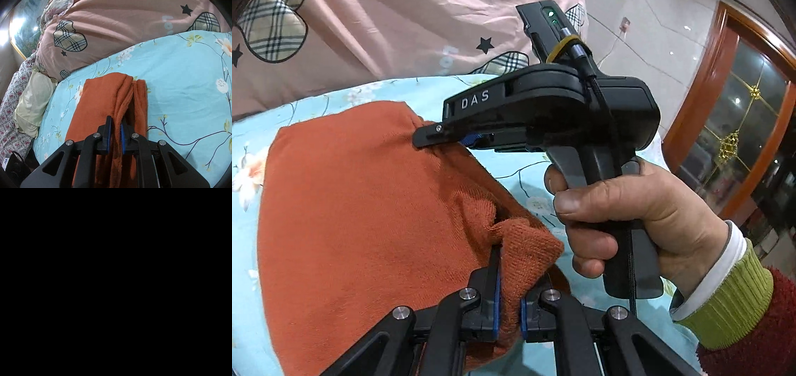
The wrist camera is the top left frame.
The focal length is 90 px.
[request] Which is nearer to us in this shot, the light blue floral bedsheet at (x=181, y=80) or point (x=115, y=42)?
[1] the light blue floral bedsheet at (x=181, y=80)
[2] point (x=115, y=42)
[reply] 1
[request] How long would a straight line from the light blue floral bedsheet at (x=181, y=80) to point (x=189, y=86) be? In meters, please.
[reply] 0.021m.
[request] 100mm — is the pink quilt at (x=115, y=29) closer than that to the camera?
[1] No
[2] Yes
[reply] 1
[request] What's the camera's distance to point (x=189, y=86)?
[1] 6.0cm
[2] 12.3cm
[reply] 2
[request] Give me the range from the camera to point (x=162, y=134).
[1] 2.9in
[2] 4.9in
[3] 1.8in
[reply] 2
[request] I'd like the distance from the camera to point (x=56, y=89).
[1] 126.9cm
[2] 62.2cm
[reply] 2
